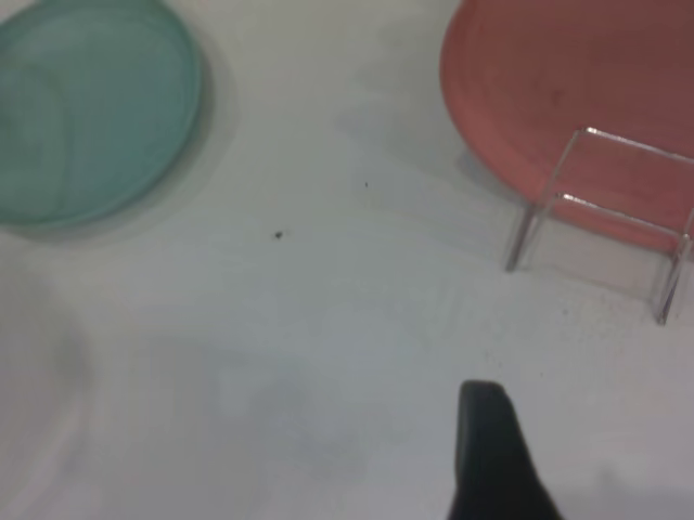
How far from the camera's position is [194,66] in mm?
472

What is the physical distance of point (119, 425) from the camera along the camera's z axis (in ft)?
1.315

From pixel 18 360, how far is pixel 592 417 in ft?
1.148

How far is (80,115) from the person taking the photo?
48.7 centimetres

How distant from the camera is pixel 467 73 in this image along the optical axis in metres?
0.348

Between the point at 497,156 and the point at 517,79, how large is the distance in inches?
1.67

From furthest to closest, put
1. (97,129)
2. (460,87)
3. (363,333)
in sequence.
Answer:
(97,129) > (363,333) > (460,87)

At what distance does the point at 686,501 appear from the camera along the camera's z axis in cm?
33.1

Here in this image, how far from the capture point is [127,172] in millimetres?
460

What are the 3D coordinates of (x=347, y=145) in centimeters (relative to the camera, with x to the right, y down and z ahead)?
(0.4, -8.0, 44.1)

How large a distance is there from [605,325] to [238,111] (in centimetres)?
28.0

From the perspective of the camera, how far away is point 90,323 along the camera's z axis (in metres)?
0.429

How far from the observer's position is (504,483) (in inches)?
3.52

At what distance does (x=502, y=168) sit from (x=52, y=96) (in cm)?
33.9

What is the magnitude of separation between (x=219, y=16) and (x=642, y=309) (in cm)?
36.1

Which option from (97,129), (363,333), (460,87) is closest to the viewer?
(460,87)

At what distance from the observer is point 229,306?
415 mm

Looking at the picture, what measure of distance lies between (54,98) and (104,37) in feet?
0.199

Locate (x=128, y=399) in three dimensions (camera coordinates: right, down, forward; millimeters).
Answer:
(-130, 82, 406)

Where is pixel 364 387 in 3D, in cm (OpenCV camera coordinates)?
(1.4, 7.1, 38.1)

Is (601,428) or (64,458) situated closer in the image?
(601,428)

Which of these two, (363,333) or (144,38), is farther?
(144,38)

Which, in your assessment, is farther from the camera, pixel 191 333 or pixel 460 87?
pixel 191 333
